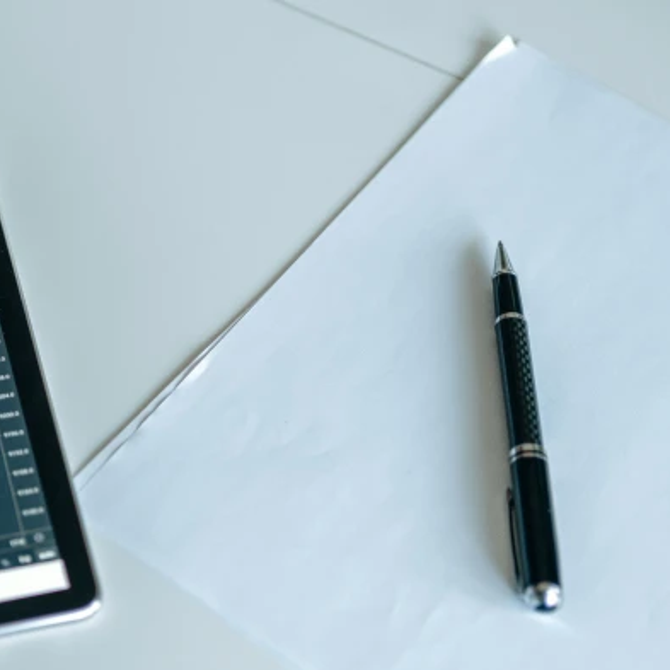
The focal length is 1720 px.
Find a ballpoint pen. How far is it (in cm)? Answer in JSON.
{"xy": [525, 450], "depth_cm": 57.9}
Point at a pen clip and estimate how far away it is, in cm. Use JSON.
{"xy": [515, 539], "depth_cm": 57.3}
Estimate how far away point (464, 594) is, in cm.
56.6
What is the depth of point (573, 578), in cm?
56.9
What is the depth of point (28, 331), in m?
0.602
